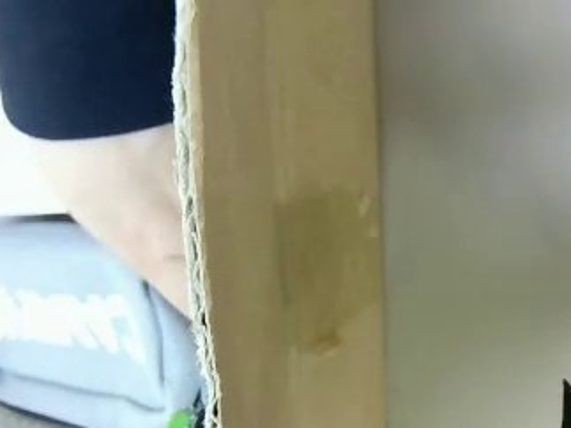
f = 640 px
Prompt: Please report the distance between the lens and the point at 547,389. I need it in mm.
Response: 243mm

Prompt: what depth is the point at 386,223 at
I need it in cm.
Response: 28cm

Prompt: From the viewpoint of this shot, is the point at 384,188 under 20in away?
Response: Yes

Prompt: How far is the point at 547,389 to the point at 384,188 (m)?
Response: 0.11m

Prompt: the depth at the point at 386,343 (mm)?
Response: 278mm

